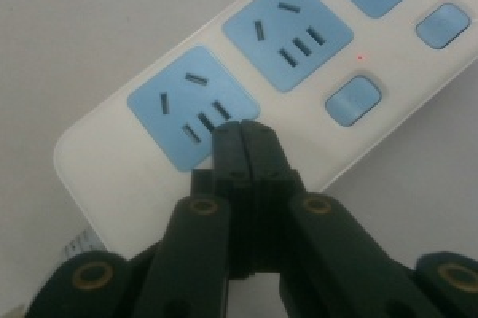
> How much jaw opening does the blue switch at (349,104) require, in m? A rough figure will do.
Approximately 0.01 m.
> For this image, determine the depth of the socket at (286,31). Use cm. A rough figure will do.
About 12 cm from the camera.
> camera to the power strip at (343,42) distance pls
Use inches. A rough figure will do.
It's about 5 in away.
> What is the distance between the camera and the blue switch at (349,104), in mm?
That's 113 mm.
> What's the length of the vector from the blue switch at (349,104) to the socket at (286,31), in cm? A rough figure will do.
Somewhere around 3 cm.
